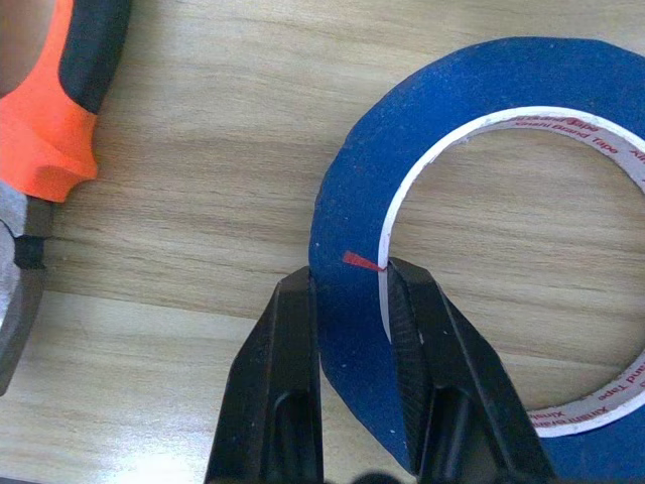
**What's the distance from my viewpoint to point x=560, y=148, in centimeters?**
11.1 cm

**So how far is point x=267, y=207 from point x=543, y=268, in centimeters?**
8.1 cm

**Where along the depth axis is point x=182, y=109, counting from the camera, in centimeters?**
11.4 cm

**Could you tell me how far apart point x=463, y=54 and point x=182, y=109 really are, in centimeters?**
7.8 cm

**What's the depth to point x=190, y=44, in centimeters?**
11.4 cm

